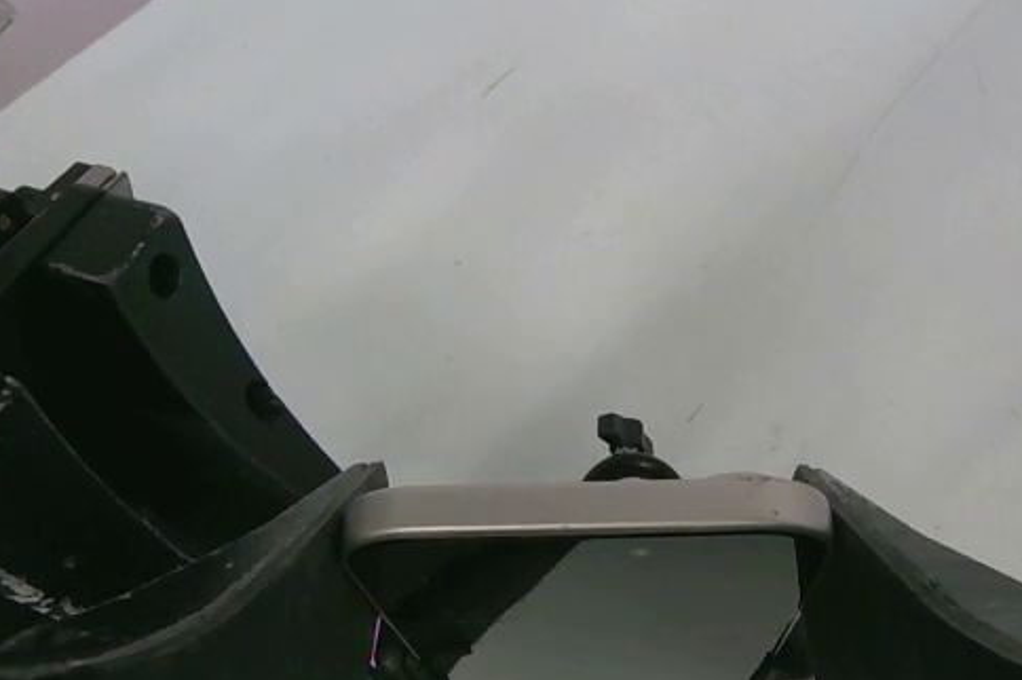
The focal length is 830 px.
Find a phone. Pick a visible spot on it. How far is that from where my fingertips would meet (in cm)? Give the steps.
Where the fingertips would meet: pixel (591, 485), depth ≈ 14.9 cm
Phone: pixel (585, 609), depth ≈ 13.2 cm
Forward = object depth - fingertip depth = 13.2 - 14.9 = -1.7 cm
Right of the fingertips ≈ -0.1 cm
Down from the fingertips ≈ 1.8 cm
Straight-line distance = √(forward² + right² + down²) = √((-1.7)² + (-0.1)² + 1.8²) = 2.5 cm
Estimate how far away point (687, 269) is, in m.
0.423
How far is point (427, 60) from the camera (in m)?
0.501
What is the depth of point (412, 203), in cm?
46.1
